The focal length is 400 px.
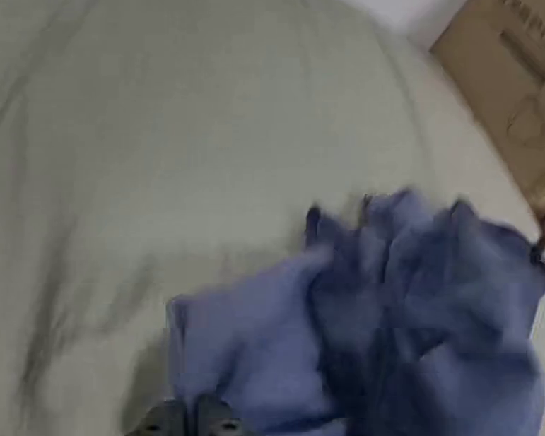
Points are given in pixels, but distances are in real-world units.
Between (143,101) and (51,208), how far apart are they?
0.467ft

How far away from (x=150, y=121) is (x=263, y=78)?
0.617 ft

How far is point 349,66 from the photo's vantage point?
2.097 feet

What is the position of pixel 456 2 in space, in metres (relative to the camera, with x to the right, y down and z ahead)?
(0.575, -0.631, 1.031)

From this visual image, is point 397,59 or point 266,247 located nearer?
point 266,247

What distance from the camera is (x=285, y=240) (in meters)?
0.32

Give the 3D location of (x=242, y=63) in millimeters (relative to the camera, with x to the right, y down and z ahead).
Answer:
(-30, -183, 455)

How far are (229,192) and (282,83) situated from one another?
0.22m

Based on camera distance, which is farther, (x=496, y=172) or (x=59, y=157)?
(x=496, y=172)

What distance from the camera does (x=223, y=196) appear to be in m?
0.31

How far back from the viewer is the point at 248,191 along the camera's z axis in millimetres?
326

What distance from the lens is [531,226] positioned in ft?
2.40

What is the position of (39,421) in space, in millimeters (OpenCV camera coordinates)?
(-108, 99, 153)

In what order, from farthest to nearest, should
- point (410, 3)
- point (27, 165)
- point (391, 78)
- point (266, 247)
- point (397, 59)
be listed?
point (410, 3) > point (397, 59) > point (391, 78) > point (266, 247) > point (27, 165)

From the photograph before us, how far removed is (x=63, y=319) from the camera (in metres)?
0.19

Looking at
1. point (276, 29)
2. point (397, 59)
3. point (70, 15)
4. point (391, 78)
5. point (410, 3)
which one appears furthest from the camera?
point (410, 3)

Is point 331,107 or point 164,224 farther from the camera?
point 331,107

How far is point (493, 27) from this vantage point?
3.056ft

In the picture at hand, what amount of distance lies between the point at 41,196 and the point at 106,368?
11.7 cm

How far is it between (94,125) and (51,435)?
22.2 cm

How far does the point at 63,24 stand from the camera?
0.34m

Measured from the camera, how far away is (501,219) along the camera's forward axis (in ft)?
2.07

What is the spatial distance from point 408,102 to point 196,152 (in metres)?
0.51
